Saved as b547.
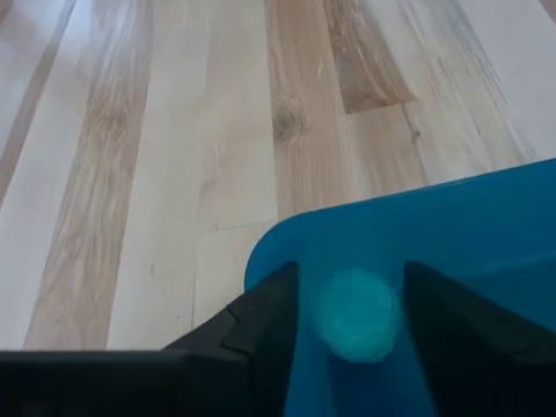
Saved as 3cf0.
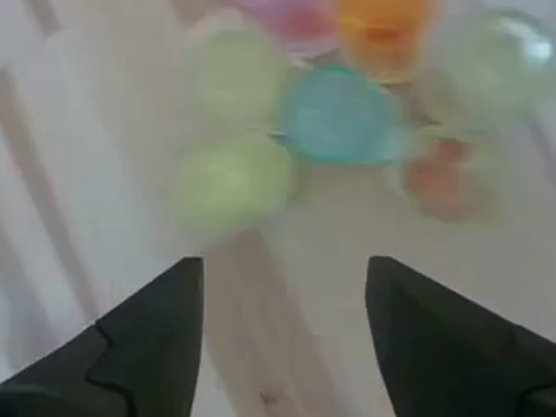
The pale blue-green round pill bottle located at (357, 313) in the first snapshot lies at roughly 9.8 cm from the camera.
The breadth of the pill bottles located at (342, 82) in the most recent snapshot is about 2.7 cm.
